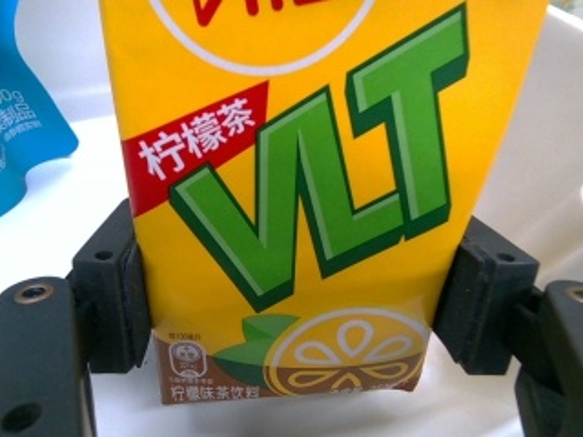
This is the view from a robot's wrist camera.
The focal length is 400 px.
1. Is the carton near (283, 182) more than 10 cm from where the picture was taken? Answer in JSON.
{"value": false}
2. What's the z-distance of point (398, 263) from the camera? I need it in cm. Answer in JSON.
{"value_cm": 7.5}
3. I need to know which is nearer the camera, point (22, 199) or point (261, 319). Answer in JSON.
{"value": "point (261, 319)"}
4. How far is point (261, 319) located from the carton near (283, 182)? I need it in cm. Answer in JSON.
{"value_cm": 3.0}
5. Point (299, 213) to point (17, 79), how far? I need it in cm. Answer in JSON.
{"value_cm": 12.1}
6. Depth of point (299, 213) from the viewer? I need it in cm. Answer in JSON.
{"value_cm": 6.8}
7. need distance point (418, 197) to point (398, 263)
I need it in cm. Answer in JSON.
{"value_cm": 1.4}
